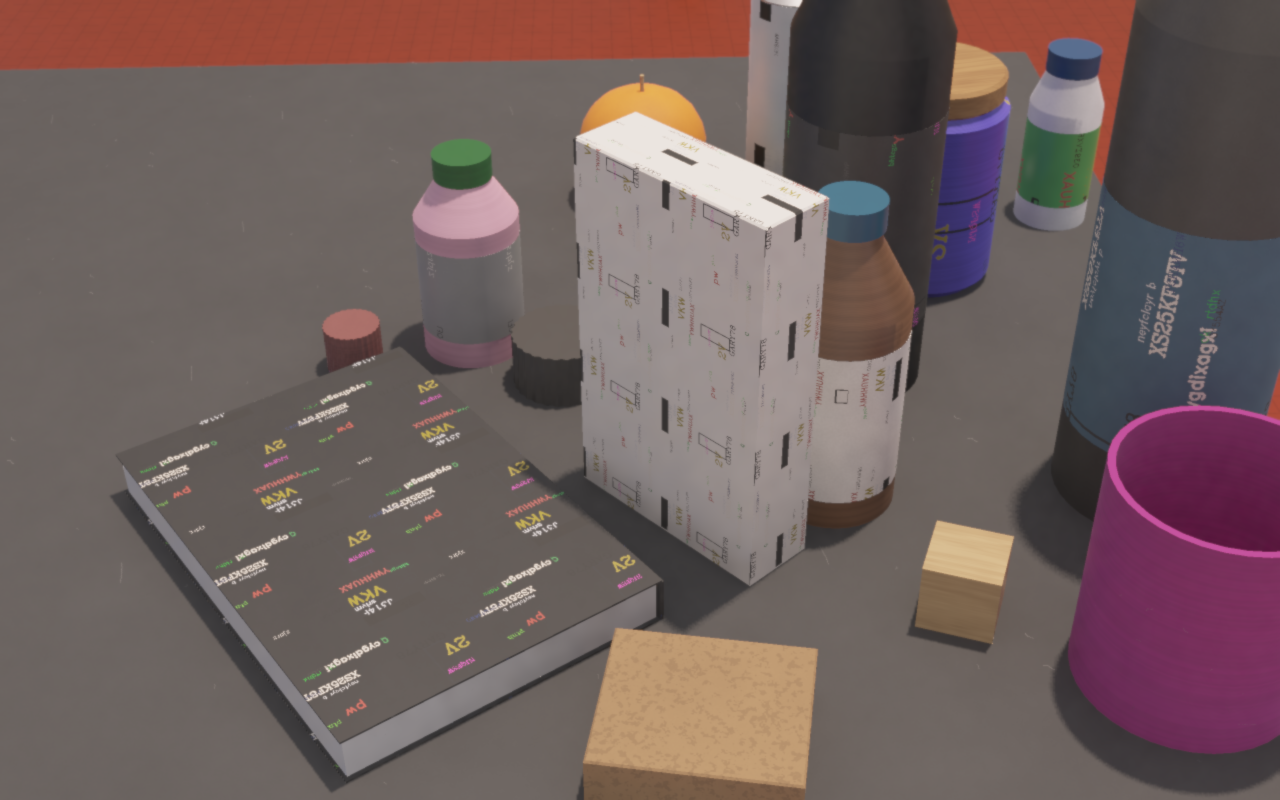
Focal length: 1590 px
Looking from the camera, how much further away is the bottle at pixel (468, 258) than the box at pixel (700, 720) (centimetres)? Reply in plain English.
Around 19.8cm deeper.
Looking from the camera, how much further away is the surface at (1072, 361) than the surface at (749, 782) (centimetres)? Reply in plain English.
Around 14.4cm deeper.
Looking from the camera, how much further away is the surface at (570, 299) than the surface at (1248, 42) (centimetres)? Reply in plain English.
Around 30.4cm deeper.
Looking from the camera, how much further away is the book at pixel (385, 555) than the surface at (715, 756) (centimetres)? Reply in plain English.
Around 9.5cm deeper.
Estimate how far from the lens the surface at (626, 386) is. Report lengths in centimetres. Reply in plain English.
70.0cm, roughly.
How much distance lies between the bottle at pixel (468, 258) and the book at pixel (385, 555), point to point (centimetres)? Reply in plain English.
approx 18.2cm
In this picture, how far from the camera is the surface at (661, 312) (centimetres)? Reply in plain English.
It's 65.9cm away.
Roughly how far is the box at pixel (700, 720) from the surface at (749, 782) in the actual scene (centimetres)? Reply in plain English.
Approximately 3.4cm.
